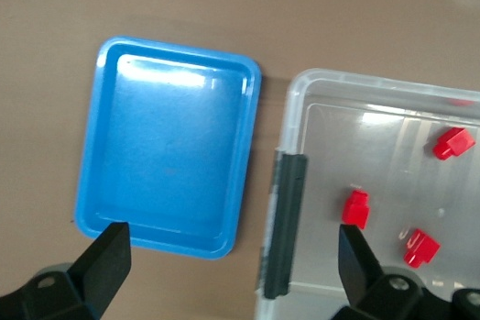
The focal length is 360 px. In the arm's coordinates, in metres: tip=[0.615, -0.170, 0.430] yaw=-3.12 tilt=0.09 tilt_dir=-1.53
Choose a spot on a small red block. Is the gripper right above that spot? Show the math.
Small red block: pixel (356, 209)
Spot straight below the gripper: (251, 148)
Gap right in the picture ≈ 0.163 m
Gap up in the picture ≈ -0.096 m
Picture right, in the arm's axes = (cos(yaw), sin(yaw)) = (cos(-3.12), sin(-3.12)) = (-1.000, -0.022)
Picture up, in the arm's axes = (-sin(yaw), cos(yaw)) = (0.022, -1.000)
Move = gap right × picture right + gap up × picture up = 0.163 × (-1.000, -0.022) + (-0.096) × (0.022, -1.000) = (-0.165, 0.092) m
New position = tip + move = (0.615, -0.170) + (-0.165, 0.092) = (0.450, -0.078) m
Distance to move = √((-0.165)² + 0.092²) = 0.189 m
Lined up (within 0.02 m)? 0.189 ≥ 0.02, so no
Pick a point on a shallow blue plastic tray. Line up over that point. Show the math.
Shallow blue plastic tray: pixel (173, 110)
Spot straight below the gripper: (251, 148)
Gap right in the picture ≈ -0.129 m
Gap up in the picture ≈ 0.066 m
Picture right, in the arm's axes = (cos(yaw), sin(yaw)) = (cos(-3.12), sin(-3.12)) = (-1.000, -0.022)
Picture up, in the arm's axes = (-sin(yaw), cos(yaw)) = (0.022, -1.000)
Move = gap right × picture right + gap up × picture up = -0.129 × (-1.000, -0.022) + 0.066 × (0.022, -1.000) = (0.130, -0.063) m
New position = tip + move = (0.615, -0.170) + (0.130, -0.063) = (0.745, -0.233) m
Distance to move = √(0.130² + (-0.063)²) = 0.144 m
Lined up already (within 0.02 m)? 0.144 ≥ 0.02, so no
